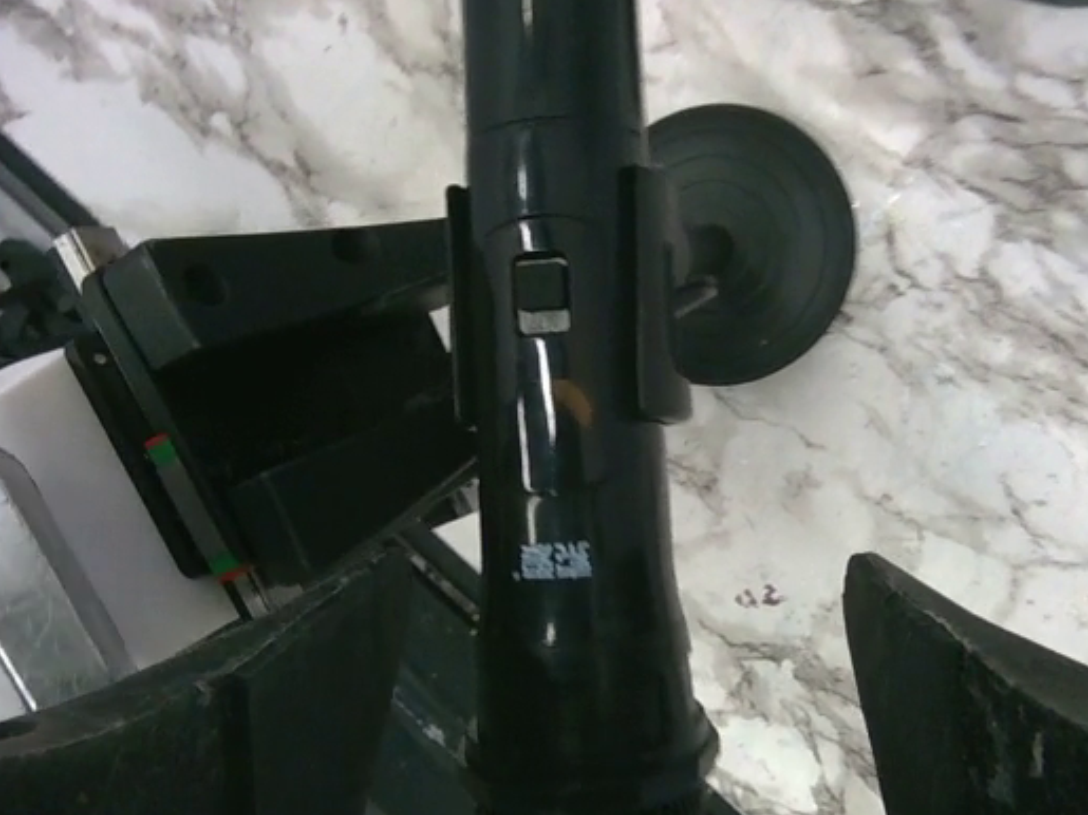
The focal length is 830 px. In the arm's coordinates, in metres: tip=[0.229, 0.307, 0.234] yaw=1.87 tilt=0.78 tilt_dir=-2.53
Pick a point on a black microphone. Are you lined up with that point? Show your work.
Black microphone: pixel (594, 744)
Spot straight below the gripper: (622, 568)
Gap right in the image ≈ 0.002 m
Gap up in the image ≈ -0.024 m
Image right, in the arm's axes = (cos(yaw), sin(yaw)) = (cos(1.87), sin(1.87)) = (-0.295, 0.956)
Image up, in the arm's axes = (-sin(yaw), cos(yaw)) = (-0.956, -0.295)
Move = gap right * image right + gap up * image up = 0.002 * (-0.295, 0.956) + (-0.024) * (-0.956, -0.295) = (0.022, 0.009) m
New position = tip + move = (0.229, 0.307) + (0.022, 0.009) = (0.251, 0.316) m
Length of the move = sqrt(0.022^2 + 0.009^2) = 0.024 m
Lined up (within 0.02 m)? 0.024 >= 0.02, so no
